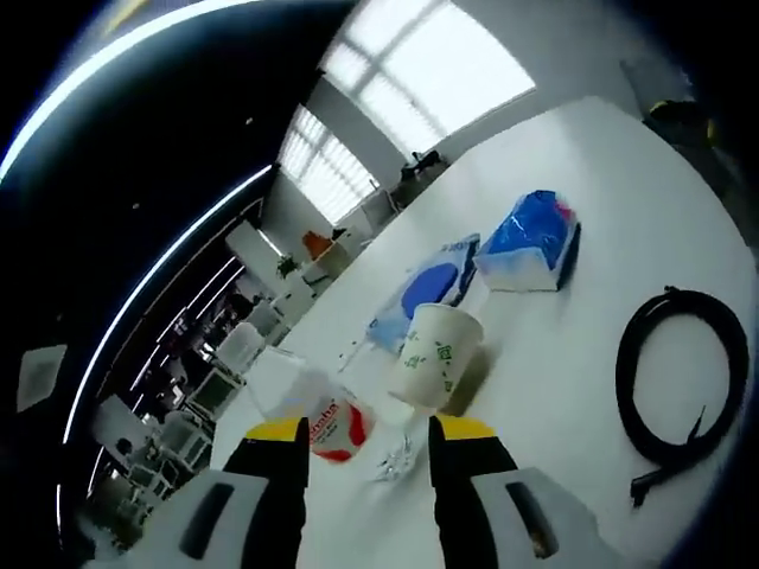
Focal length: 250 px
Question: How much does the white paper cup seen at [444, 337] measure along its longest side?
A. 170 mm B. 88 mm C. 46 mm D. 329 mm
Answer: B

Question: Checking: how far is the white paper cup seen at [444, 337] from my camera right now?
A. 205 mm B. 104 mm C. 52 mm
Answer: A

